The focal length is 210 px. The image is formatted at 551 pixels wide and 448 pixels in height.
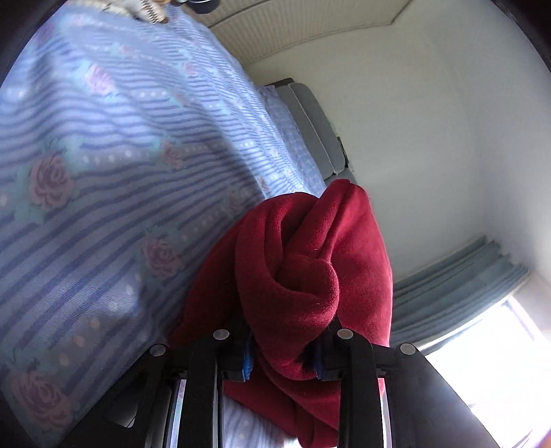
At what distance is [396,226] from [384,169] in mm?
667

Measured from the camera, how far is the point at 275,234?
110 millimetres

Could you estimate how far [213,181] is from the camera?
170mm

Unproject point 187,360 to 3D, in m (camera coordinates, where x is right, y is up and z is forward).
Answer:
(-0.033, -0.045, 0.063)

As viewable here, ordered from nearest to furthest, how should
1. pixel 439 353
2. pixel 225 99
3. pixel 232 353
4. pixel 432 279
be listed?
pixel 232 353 < pixel 225 99 < pixel 439 353 < pixel 432 279

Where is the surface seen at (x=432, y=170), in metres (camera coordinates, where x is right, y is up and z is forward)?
(1.742, 0.752, 1.864)

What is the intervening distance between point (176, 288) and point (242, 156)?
192 millimetres

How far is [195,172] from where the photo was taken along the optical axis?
150mm

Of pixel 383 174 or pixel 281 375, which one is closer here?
pixel 281 375

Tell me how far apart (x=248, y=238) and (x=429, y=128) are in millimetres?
2606

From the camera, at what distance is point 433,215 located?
2.053 m

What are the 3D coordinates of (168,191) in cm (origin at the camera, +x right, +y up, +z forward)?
(-6.9, 2.9, 11.9)

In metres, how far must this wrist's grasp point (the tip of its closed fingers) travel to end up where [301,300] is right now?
0.054

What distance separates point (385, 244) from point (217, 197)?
8.101 feet

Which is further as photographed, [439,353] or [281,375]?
[439,353]

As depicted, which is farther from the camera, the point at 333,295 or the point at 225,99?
the point at 225,99

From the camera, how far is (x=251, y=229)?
107 millimetres

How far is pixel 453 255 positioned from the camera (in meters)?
2.119

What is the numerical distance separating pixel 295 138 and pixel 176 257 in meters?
1.332

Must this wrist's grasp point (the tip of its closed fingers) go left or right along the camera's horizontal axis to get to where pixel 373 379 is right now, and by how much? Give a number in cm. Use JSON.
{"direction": "right", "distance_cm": 2.8}

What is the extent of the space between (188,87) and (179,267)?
200 millimetres

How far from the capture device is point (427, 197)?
198.9cm

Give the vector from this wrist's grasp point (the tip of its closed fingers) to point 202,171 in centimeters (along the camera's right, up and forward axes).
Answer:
(-6.3, 8.9, 3.0)

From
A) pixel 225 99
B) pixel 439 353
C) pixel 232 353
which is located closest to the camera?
pixel 232 353

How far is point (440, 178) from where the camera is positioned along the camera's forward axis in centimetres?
187.7

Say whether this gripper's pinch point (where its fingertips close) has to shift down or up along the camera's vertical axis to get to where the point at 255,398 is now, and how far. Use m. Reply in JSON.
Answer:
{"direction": "down", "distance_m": 0.059}

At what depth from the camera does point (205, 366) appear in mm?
58
